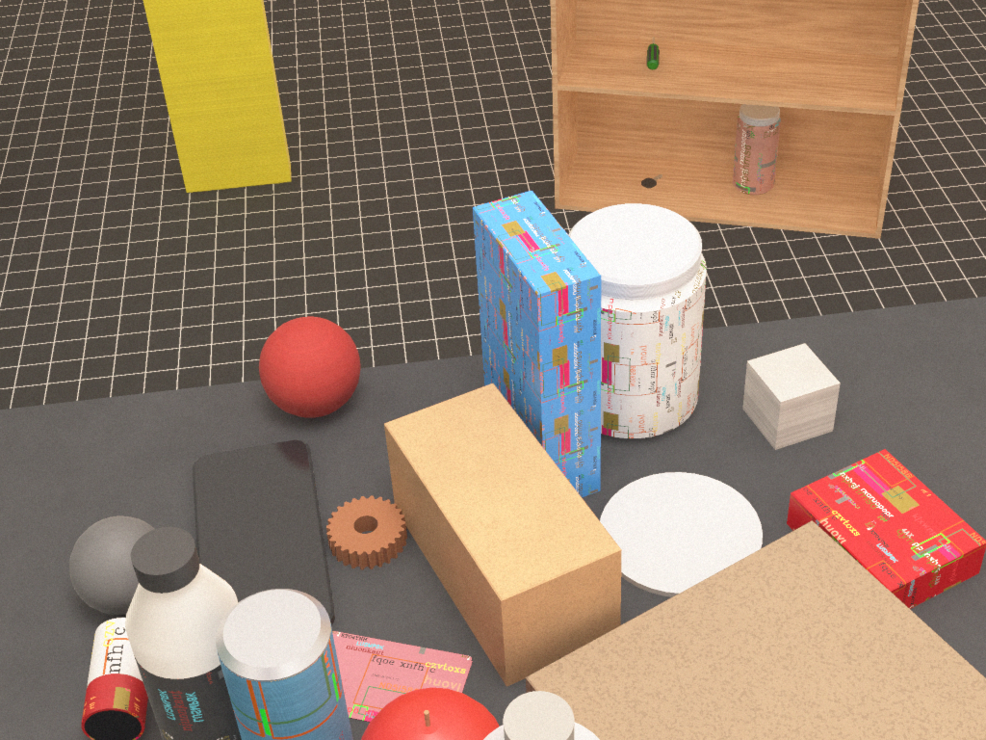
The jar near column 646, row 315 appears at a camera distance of 857 mm.
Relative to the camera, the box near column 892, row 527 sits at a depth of 827 mm.
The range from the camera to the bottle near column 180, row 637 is 681 mm.
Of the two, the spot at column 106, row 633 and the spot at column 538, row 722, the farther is the spot at column 106, row 633.
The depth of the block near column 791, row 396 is 894 mm.
